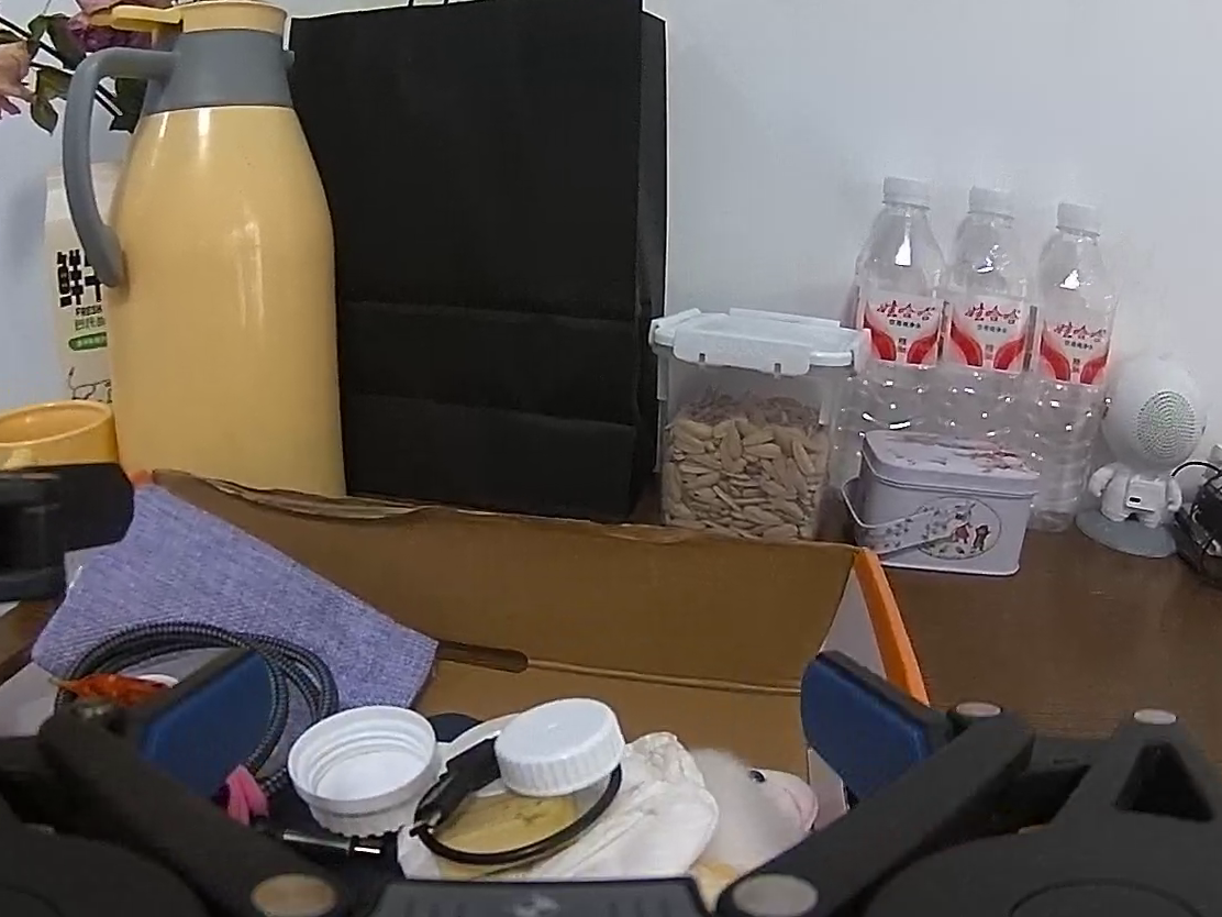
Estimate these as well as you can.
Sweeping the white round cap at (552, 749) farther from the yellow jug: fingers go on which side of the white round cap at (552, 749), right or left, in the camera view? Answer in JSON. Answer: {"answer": "left"}
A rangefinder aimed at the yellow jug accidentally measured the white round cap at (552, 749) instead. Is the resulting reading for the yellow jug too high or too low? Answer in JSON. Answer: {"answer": "too low"}
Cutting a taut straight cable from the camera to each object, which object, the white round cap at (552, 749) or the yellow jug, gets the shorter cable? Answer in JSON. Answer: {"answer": "the white round cap"}
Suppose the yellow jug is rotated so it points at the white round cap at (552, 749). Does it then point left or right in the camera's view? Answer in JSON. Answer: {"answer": "right"}
